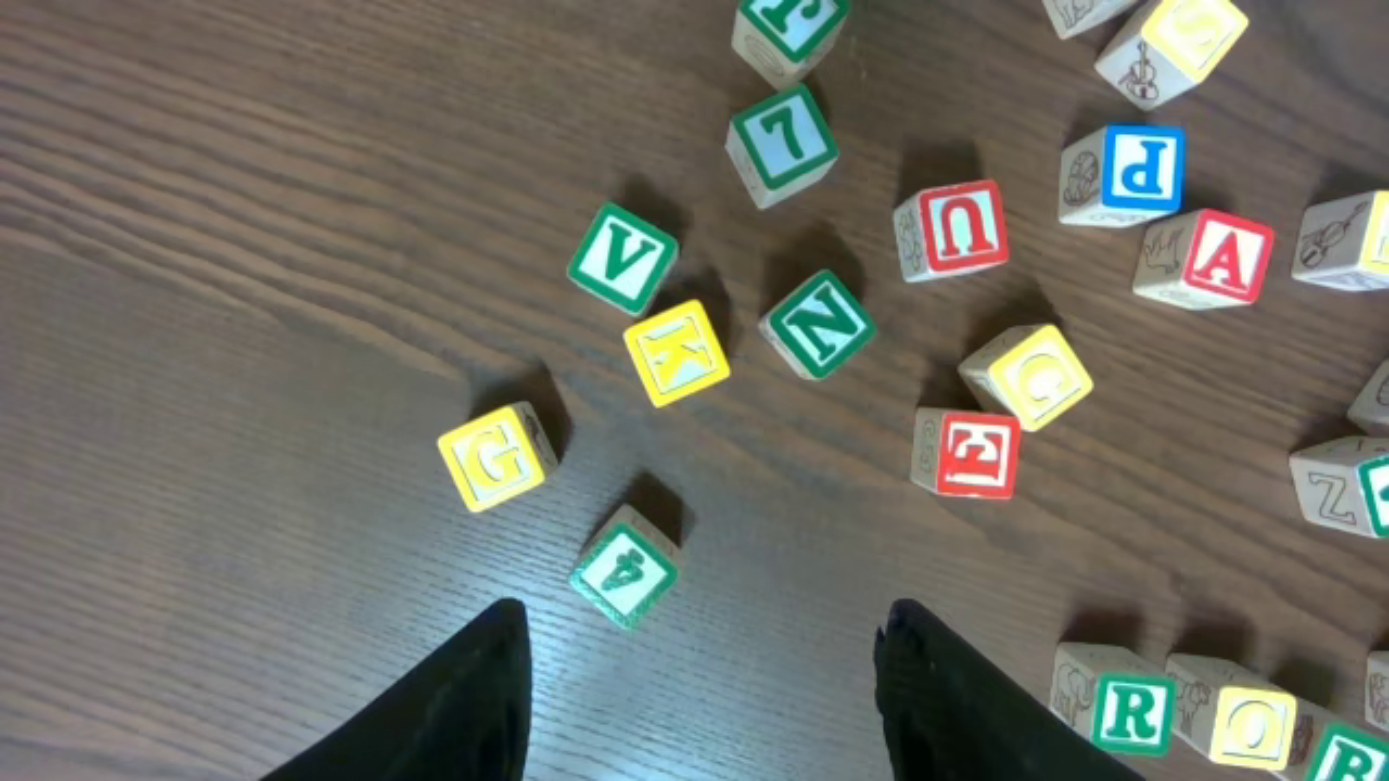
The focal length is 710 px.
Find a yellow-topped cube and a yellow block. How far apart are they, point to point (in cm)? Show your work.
Yellow-topped cube: at (500, 454), depth ~ 25.0 cm
Yellow block: at (673, 343), depth ~ 25.0 cm
Difference in the image plane ~ 7.3 cm
Depth difference = 25.0 - 25.0 = 0.0 cm
Total distance = sqrt(difference in the image plane**2 + depth difference**2) = sqrt(7.3**2 + 0.0**2) = 7.3 cm
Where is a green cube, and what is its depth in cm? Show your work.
Pixel: (623, 575)
Edges: (595, 605), (658, 531)
Size in pixels = sqrt((658 - 595)**2 + (605 - 531)**2) = 97 px
Actual size ~ 3.5 cm
Distance = focal length * actual size / size in pixels = 710 * 3.5 / 97 = 25.6 cm
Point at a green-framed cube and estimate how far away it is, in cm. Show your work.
Pixel: (630, 250)
Edges: (583, 237), (661, 281)
Size in pixels = sqrt((661 - 583)**2 + (281 - 237)**2) = 90 px
Actual size ~ 3.1 cm
Distance = focal length * actual size / size in pixels = 710 * 3.1 / 90 = 24.5 cm
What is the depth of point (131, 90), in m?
0.27
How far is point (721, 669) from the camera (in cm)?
28.6
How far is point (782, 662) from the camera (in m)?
0.29
